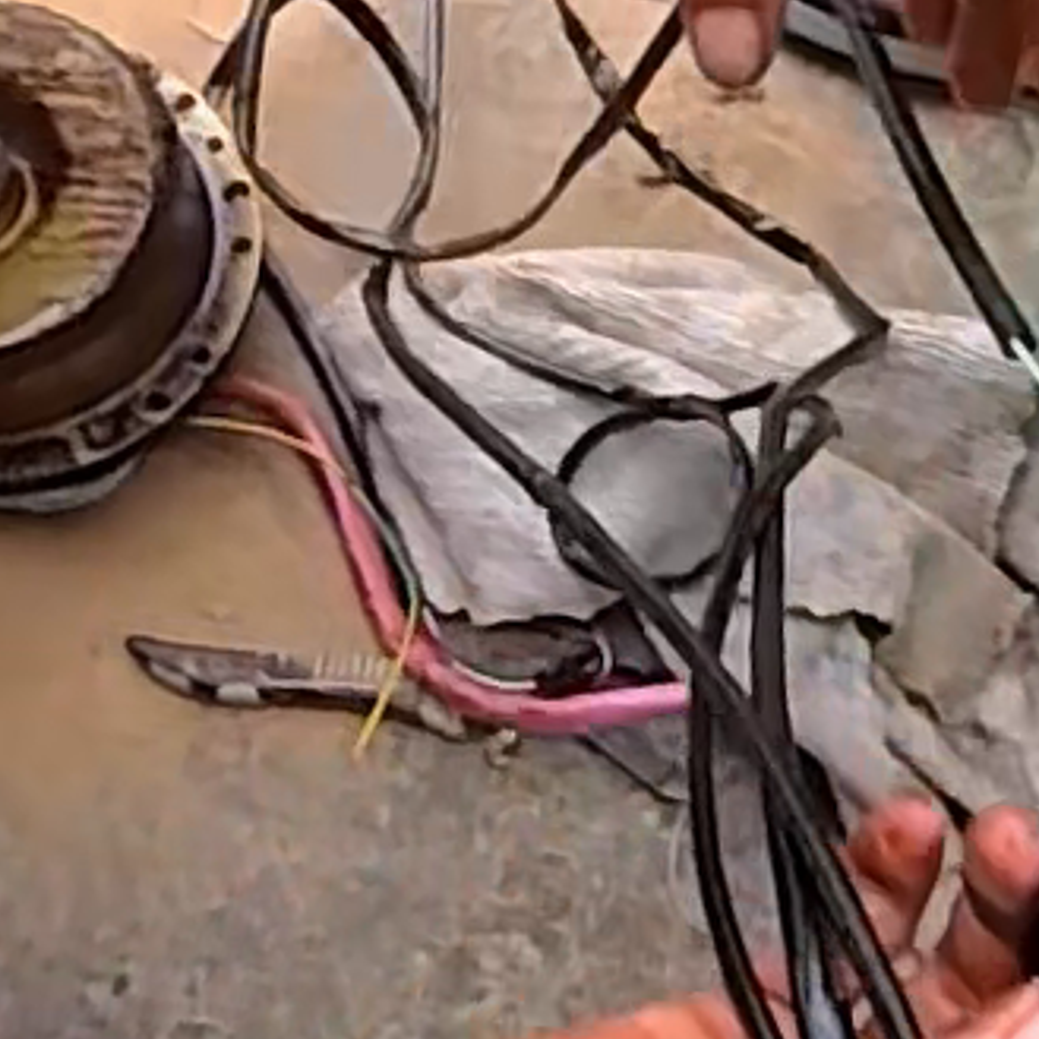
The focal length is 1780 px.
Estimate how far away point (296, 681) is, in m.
0.52
